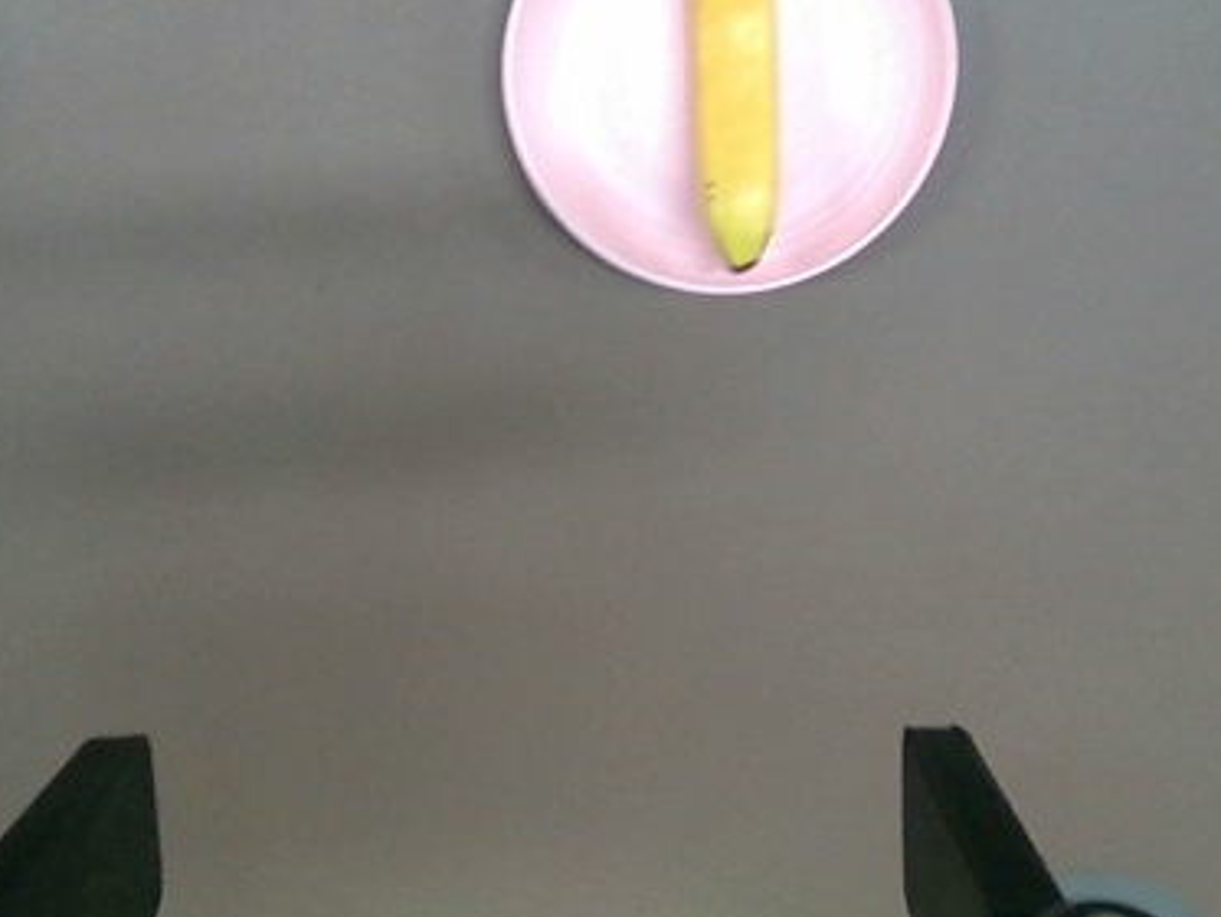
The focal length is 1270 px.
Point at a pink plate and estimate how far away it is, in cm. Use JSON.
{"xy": [594, 40], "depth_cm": 56.3}
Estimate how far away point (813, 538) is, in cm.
61.7
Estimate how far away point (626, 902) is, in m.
0.659
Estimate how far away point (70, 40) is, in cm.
57.9
